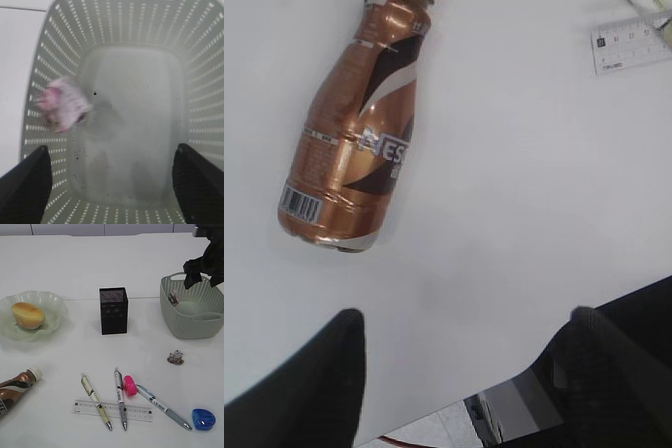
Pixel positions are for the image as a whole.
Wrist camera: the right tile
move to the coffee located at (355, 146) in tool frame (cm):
6 left; 2 up; 14 forward
